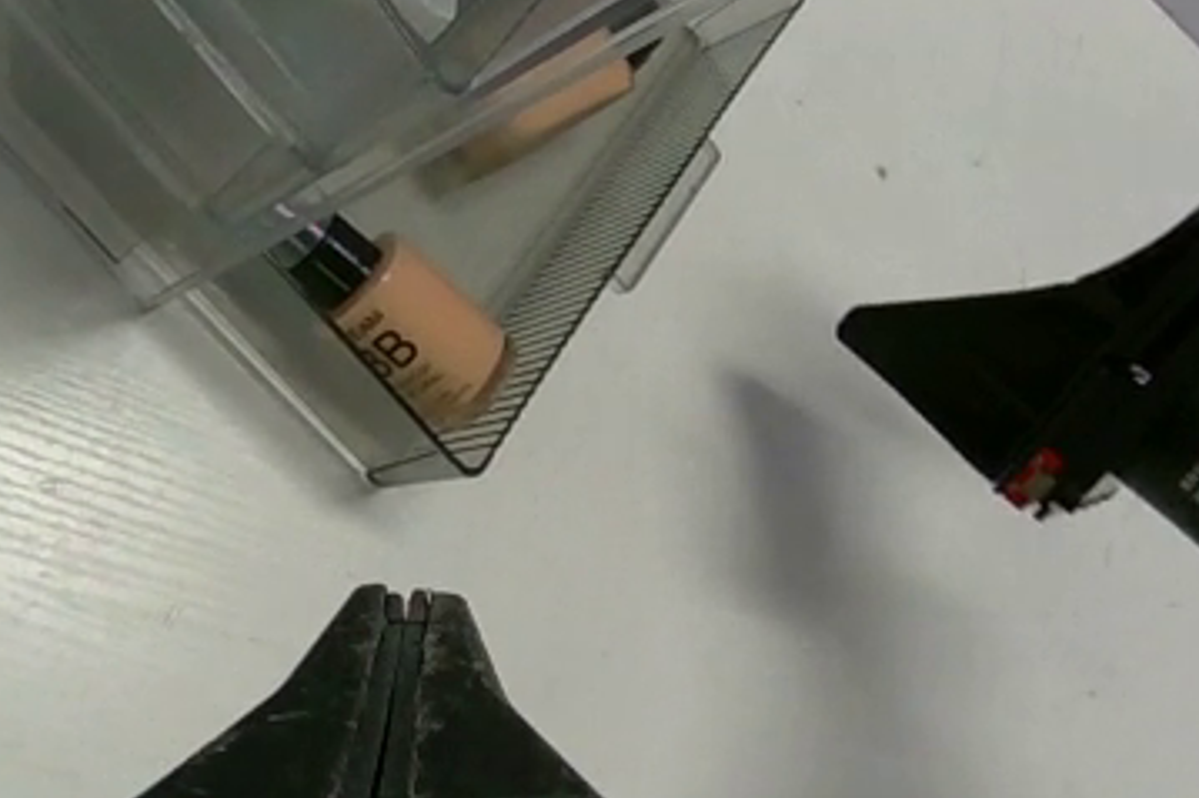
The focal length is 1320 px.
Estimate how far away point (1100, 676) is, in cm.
62.5
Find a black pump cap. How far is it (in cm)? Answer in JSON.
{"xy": [328, 258], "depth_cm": 37.0}
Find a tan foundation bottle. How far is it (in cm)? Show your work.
Position in the image: (389, 302)
Opposite edges: (358, 350), (439, 270)
Apparent span = √((439 - 358)² + (350 - 270)²) = 114 px
Physical span ≈ 3.3 cm
Depth = focal length × physical span / apparent span = 1320 × 3.3 / 114 = 38.2 cm
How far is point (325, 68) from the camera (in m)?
0.27
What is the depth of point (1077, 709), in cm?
61.0
